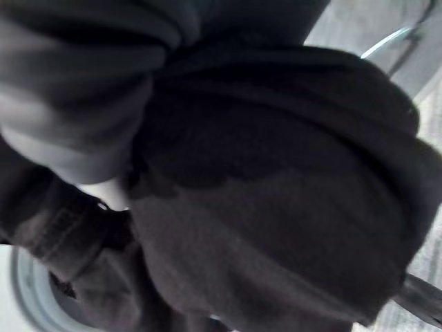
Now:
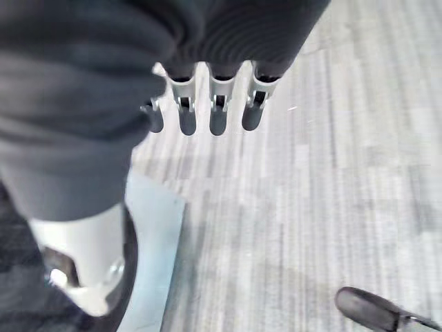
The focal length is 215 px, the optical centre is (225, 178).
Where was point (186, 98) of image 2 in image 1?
moved
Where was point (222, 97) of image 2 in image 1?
moved
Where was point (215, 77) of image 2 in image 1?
moved
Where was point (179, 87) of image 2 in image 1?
moved
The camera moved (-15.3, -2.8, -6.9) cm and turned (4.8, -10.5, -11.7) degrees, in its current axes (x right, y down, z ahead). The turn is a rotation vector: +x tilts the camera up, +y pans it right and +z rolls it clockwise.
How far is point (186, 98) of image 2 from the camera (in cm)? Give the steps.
In image 1: it moved, so can't triangulate
Estimated depth ≈ 14.3 cm
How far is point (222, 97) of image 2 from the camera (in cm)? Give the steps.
In image 1: it moved, so can't triangulate
Estimated depth ≈ 15.8 cm
